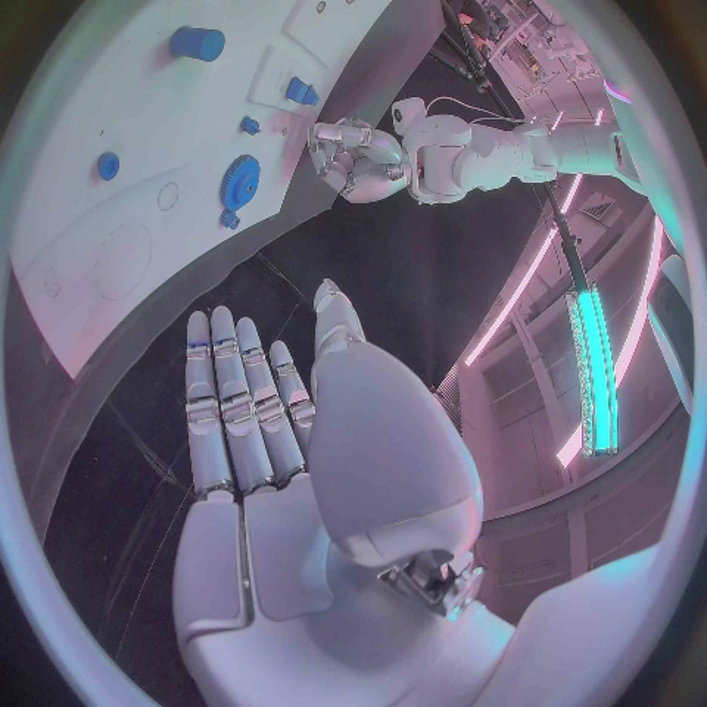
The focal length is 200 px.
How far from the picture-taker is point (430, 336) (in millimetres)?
1107

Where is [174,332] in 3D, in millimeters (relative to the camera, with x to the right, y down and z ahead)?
(-714, -69, 646)

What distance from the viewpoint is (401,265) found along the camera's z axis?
942 mm

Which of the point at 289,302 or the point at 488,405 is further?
the point at 488,405

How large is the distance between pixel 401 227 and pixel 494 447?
2.31 metres

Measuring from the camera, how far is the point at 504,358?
2.54m

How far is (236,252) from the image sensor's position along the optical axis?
1.017 ft

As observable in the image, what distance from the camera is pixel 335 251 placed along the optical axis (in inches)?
36.62

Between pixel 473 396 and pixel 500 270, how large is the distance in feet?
4.97

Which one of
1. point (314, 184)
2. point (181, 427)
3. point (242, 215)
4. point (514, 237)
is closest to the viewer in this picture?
point (242, 215)

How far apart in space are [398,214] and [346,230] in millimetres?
250

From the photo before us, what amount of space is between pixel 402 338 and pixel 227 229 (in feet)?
3.36

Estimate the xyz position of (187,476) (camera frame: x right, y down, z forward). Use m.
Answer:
(-0.542, 0.340, 0.504)

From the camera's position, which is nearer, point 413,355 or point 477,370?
point 413,355

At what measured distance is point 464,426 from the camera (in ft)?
5.26

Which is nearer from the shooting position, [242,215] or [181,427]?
[242,215]

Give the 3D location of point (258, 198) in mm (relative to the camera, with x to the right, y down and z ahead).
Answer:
(-140, -198, 264)

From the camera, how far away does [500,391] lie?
247.9cm

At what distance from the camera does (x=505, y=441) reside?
84.71 inches

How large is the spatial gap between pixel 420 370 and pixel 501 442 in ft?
6.94

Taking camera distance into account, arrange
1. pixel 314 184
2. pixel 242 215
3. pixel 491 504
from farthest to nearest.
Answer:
1. pixel 491 504
2. pixel 314 184
3. pixel 242 215

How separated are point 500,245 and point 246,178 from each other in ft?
3.84

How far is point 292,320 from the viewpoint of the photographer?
1.01 meters
